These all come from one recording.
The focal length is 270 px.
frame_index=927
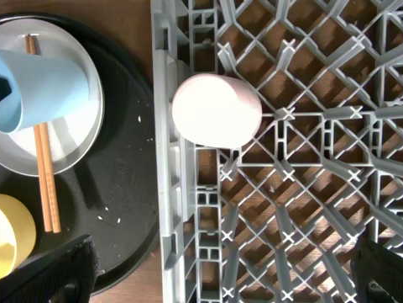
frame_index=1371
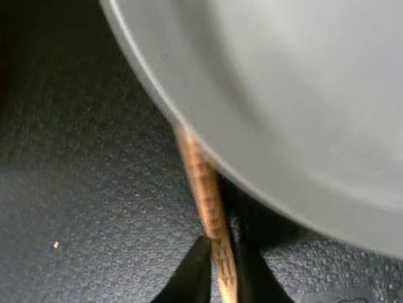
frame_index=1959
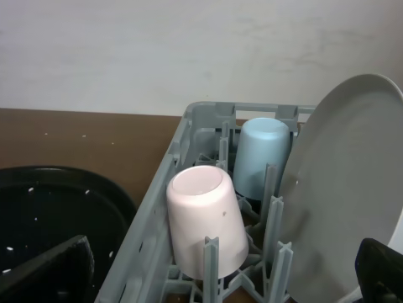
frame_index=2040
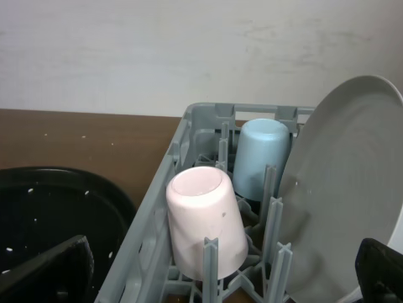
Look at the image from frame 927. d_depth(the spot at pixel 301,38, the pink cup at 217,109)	70 mm
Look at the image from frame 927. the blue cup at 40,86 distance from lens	269 mm
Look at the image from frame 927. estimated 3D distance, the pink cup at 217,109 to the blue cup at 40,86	176 mm
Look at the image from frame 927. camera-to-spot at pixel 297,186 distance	303 mm
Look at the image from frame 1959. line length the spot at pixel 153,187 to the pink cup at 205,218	56 mm
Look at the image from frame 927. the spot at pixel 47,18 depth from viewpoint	331 mm
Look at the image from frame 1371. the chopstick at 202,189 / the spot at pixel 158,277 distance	45 mm
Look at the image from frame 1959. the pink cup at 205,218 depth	222 mm
